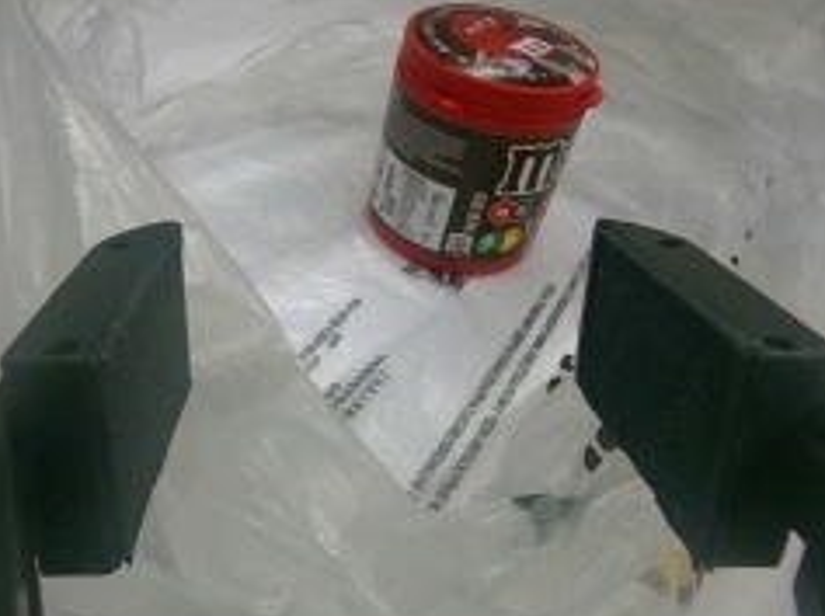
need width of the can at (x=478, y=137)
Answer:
roughly 2.3 in
